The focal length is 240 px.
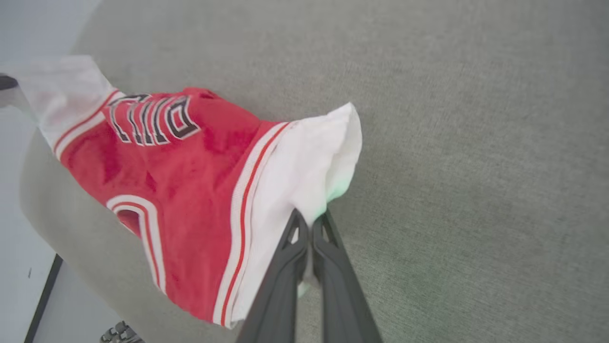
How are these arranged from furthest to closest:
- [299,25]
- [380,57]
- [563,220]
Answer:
[299,25] > [380,57] > [563,220]

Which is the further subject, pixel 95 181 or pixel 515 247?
pixel 95 181

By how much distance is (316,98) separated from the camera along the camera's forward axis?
22.6 centimetres

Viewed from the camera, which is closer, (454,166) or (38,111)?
(454,166)

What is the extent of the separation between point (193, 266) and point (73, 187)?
1.093 ft

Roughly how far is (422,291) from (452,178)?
0.282ft

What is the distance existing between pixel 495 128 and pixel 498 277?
10.7 cm

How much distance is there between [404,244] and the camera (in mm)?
177

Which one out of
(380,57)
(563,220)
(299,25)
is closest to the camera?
(563,220)

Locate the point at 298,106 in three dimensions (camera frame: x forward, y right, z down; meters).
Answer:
(0.230, -0.005, -0.062)

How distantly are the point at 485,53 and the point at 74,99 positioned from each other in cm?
42.5

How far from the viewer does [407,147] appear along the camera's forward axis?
191 mm

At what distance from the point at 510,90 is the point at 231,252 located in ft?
0.801

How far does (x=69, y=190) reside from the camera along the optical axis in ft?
1.179

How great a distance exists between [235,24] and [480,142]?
0.295 meters

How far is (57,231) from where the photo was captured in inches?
14.17

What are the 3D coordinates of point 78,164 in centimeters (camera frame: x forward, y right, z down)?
(24.4, -24.1, -0.7)

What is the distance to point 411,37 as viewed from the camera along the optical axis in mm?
216

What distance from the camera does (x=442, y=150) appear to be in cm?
18.3

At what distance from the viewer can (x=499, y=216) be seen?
16.3cm

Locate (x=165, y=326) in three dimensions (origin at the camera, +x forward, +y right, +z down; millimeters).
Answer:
(253, -151, 170)

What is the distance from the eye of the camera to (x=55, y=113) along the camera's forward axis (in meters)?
0.256
